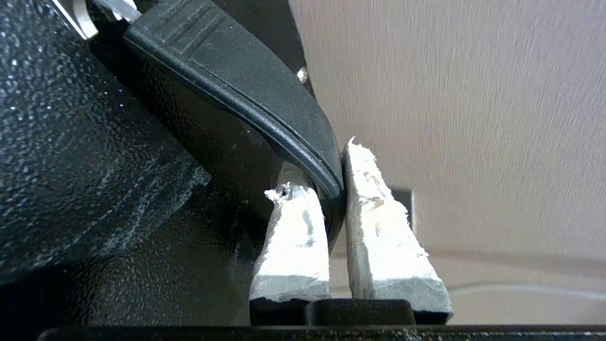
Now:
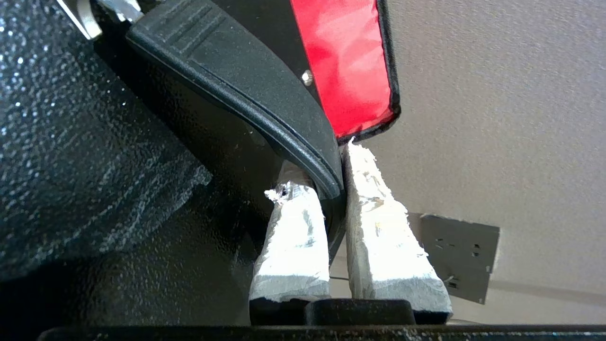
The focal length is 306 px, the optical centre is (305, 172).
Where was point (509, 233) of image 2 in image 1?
[420, 197]
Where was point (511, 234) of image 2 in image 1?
[422, 198]
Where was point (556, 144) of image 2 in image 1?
[448, 102]
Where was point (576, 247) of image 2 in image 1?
[479, 208]
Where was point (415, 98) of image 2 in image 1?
[315, 57]
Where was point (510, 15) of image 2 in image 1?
out of view
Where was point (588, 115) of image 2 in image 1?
[470, 71]
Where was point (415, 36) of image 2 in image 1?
out of view
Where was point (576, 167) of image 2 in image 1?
[468, 126]
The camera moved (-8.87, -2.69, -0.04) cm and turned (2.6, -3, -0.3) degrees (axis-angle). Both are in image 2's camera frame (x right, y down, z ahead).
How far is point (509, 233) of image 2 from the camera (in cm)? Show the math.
Same point in image 1: (420, 197)
Lens distortion: small
With the camera's turn undone = (420, 197) rotated by (-2.6, 3, 0.3) degrees = (439, 212)
Parallax in x = 439 - 509 = -70 px
Pixels from centre = 439 - 305 = 134 px
Depth = (focal length × move right - pixels from centre × move ahead) / parallax = (306 × (-8.87) - 134 × (-0.04)) / (-70) = (-2714.22 - (-5.36)) / (-70) = -2708.86 / (-70) = 38.7 cm
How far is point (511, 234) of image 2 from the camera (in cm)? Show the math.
Same point in image 1: (422, 198)
Lens distortion: small
With the camera's turn undone = (422, 198) rotated by (-2.6, 3, 0.3) degrees = (441, 213)
Parallax in x = 441 - 511 = -70 px
Pixels from centre = 441 - 305 = 136 px
Depth = (focal length × move right - pixels from centre × move ahead) / parallax = (306 × (-8.87) - 136 × (-0.04)) / (-70) = (-2714.22 - (-5.44)) / (-70) = -2708.78 / (-70) = 38.7 cm
